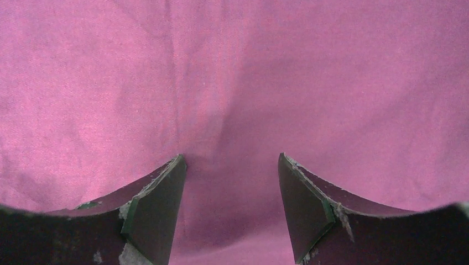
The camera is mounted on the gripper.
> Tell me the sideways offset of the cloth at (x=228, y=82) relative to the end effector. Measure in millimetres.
Left 1 mm
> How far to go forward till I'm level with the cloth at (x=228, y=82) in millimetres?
Approx. 31 mm
